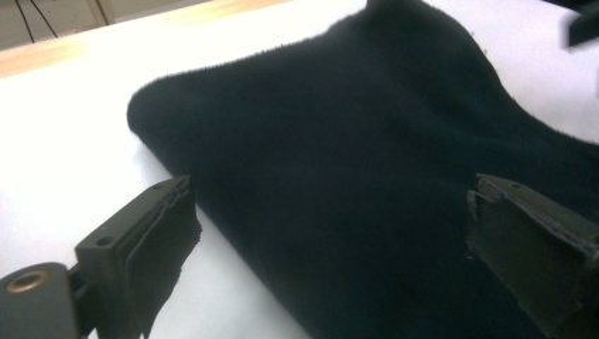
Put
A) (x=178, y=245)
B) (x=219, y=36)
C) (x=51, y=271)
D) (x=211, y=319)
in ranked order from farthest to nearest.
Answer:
(x=219, y=36)
(x=211, y=319)
(x=178, y=245)
(x=51, y=271)

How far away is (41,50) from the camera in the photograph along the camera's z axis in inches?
12.72

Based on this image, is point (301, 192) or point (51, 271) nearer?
point (51, 271)

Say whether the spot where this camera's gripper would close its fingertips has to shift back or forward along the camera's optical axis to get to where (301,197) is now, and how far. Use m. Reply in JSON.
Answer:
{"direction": "forward", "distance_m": 0.066}

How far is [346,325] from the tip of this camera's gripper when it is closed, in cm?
6.7

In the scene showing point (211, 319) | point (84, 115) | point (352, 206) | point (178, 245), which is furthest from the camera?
point (84, 115)

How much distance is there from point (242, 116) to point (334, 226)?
0.09 m

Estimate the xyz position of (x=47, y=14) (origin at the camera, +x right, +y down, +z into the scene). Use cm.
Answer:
(-89.7, -54.8, 108.1)

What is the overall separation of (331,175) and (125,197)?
0.419 ft

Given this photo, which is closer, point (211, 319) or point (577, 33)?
point (211, 319)

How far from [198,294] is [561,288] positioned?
14.3 centimetres

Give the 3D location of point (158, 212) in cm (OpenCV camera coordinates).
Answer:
(-3.6, 1.1, 7.9)

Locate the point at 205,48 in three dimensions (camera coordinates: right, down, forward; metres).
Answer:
(-0.094, -0.120, 0.303)

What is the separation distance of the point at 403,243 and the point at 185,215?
0.391 ft

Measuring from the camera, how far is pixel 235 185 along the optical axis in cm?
17.8

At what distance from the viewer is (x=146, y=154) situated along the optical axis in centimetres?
21.0

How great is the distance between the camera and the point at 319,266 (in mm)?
158

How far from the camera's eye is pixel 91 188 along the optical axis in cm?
19.0

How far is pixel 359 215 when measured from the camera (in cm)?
17.6

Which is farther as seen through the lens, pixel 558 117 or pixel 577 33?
pixel 558 117

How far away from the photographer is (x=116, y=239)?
6.3cm

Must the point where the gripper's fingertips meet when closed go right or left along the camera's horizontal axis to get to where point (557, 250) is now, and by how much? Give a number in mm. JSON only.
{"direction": "right", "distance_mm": 45}

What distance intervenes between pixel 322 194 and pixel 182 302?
0.09 m

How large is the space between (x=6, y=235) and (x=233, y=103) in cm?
14.7

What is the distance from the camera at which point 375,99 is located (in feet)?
0.75

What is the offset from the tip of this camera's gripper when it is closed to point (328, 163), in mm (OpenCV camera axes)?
(8, -11, 84)

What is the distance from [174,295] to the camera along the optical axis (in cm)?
15.2
